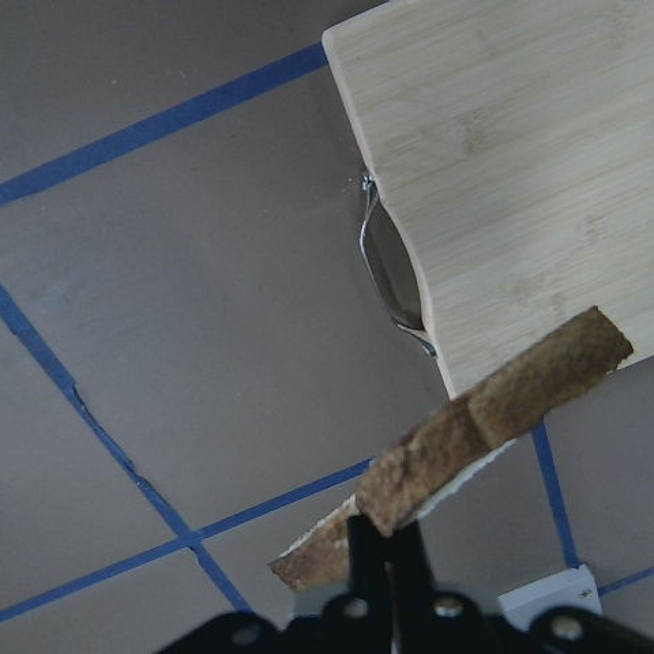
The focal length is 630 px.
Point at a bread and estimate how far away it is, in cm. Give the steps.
Location: (418, 470)
Opposite edges: (425, 423), (467, 477)
Span in pixels = sqrt((467 - 425)^2 + (477 - 423)^2) = 68 px
Actual span ≈ 1.6 cm
Distance = focal length * actual span / span in pixels = 630 * 1.6 / 68 = 14.8 cm
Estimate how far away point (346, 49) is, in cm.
26.2
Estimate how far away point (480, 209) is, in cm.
30.8
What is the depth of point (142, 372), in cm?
33.9
